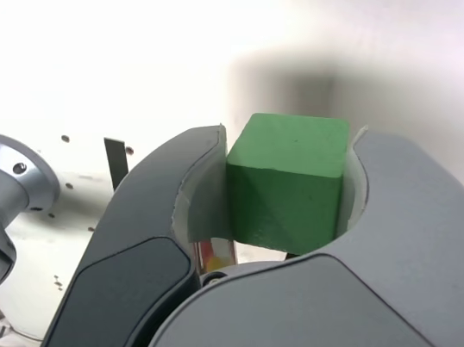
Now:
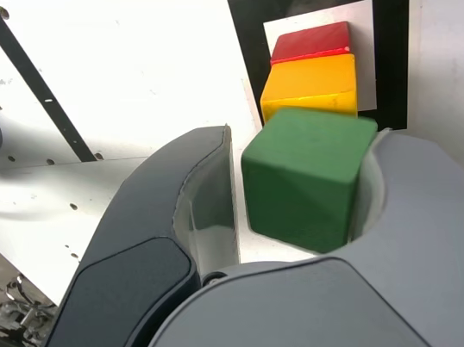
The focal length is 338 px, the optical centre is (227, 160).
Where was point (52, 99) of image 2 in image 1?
hidden
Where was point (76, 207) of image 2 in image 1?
hidden
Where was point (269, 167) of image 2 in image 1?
moved
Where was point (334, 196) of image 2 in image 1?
on the gripper
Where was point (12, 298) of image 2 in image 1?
out of view
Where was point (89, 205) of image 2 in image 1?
hidden
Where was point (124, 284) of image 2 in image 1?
on the gripper
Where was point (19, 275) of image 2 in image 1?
out of view
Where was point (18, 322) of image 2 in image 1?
out of view
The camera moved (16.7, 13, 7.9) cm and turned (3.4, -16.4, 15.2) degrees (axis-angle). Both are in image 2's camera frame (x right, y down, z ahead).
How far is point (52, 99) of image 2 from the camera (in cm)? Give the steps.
Same point in image 1: hidden, so can't triangulate
Depth ≈ 28.7 cm
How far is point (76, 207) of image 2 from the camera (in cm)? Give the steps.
Same point in image 1: hidden, so can't triangulate
Depth ≈ 38.6 cm
